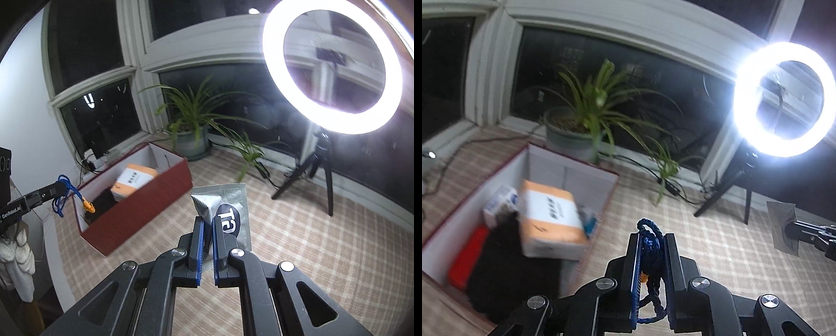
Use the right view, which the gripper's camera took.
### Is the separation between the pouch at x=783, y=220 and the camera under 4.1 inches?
no

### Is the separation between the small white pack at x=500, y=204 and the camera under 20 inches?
yes

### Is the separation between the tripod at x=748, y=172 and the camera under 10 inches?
no

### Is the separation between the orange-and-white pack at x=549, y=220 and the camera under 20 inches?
yes

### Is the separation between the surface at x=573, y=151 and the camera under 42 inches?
yes

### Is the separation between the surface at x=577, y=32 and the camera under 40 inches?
yes

